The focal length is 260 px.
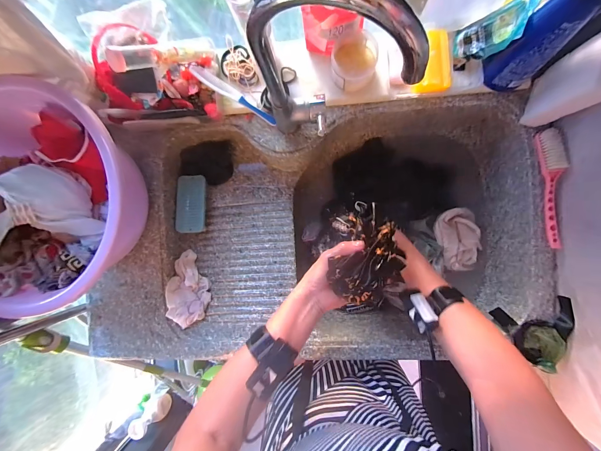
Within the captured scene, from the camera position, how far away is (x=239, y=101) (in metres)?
0.513

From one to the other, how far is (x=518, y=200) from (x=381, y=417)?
0.502m

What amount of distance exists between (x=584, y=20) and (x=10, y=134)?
3.314 feet

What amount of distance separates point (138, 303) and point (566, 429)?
0.710 meters

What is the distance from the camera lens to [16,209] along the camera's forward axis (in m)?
0.447

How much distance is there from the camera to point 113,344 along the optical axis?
0.606m

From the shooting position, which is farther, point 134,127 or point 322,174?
point 322,174

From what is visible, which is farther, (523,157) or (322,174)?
(322,174)

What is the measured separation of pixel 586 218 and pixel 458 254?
0.785 feet

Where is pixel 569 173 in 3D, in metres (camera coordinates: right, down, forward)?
(0.486, -0.094, 0.473)

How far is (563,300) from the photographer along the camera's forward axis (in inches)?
19.41

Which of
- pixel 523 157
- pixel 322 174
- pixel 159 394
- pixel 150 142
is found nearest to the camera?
pixel 523 157

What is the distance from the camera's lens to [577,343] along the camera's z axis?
1.553 feet

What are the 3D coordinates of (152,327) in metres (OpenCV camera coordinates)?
(-0.329, 0.228, 0.583)

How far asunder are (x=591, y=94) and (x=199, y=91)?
0.644m

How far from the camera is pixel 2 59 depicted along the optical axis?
0.396 meters

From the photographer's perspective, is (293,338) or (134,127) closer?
(293,338)

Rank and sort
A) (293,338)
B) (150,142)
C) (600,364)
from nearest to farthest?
(293,338), (600,364), (150,142)

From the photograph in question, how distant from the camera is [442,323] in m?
0.410

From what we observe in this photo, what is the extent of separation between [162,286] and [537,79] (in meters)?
0.856

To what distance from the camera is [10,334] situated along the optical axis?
50.3 centimetres

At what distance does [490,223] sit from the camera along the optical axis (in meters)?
0.632

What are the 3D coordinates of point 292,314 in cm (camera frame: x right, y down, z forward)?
(-1.2, 13.1, 38.5)
